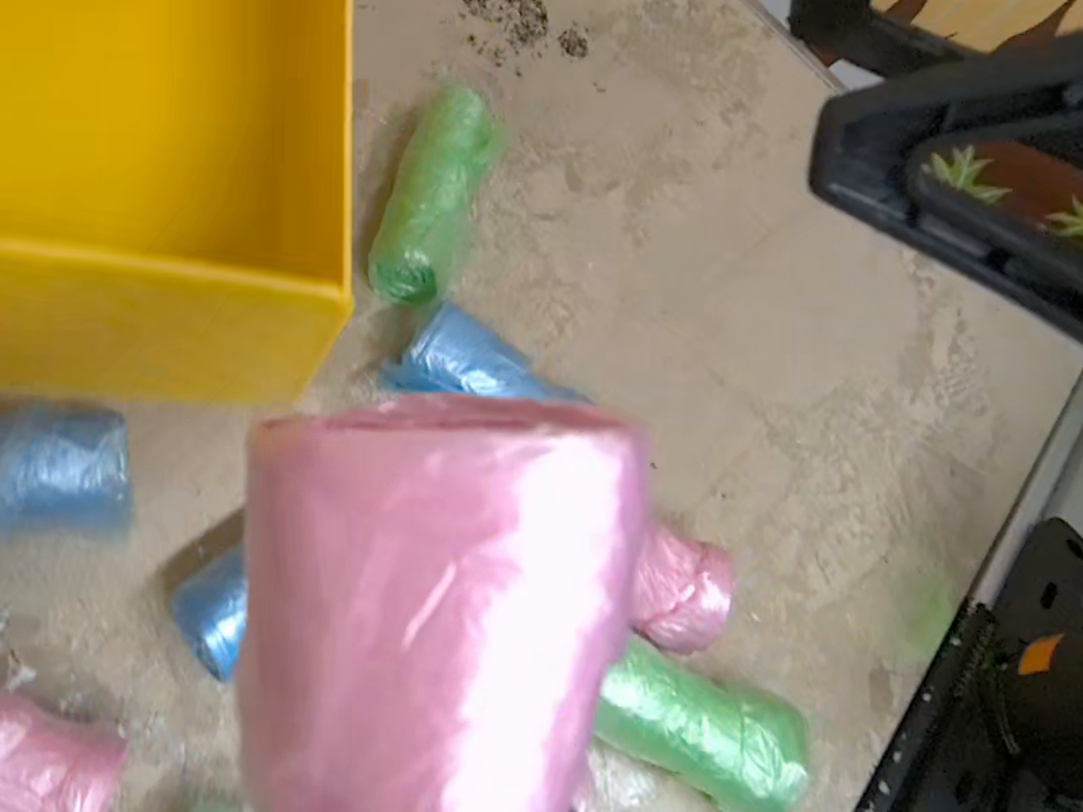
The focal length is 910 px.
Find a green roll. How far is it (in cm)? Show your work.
Location: (448, 161)
Edge pixels: (399, 302), (473, 92)
Apparent size = √((473 − 399)² + (302 − 92)²) = 223 px
Real size ≈ 10.5 cm
Distance = focal length × real size ÷ apparent size = 910 × 10.5 ÷ 223 = 42.8 cm
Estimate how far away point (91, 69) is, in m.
0.237
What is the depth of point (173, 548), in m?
0.343
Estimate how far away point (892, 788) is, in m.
0.389
